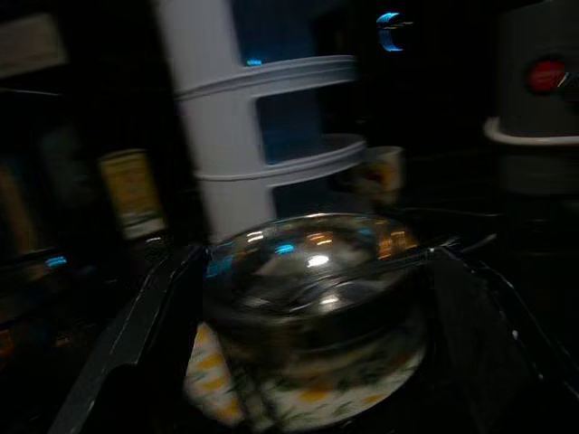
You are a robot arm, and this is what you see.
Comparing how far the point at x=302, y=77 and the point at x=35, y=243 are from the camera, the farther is the point at x=35, y=243.
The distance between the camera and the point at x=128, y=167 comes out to 60.8 centimeters.
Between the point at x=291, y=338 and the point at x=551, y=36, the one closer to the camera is the point at x=291, y=338.
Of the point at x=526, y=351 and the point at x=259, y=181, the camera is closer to the point at x=526, y=351.
